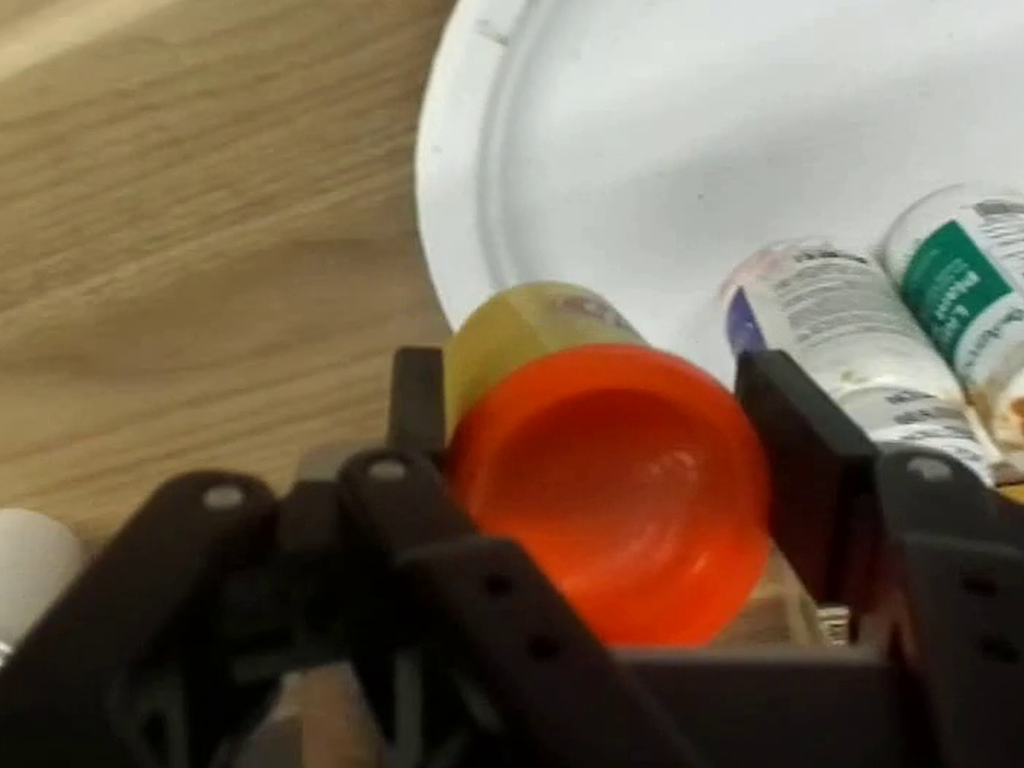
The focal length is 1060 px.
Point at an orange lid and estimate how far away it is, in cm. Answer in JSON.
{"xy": [605, 455], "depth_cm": 15.5}
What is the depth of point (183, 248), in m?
0.314
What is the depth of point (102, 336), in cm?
33.1
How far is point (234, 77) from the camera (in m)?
0.287
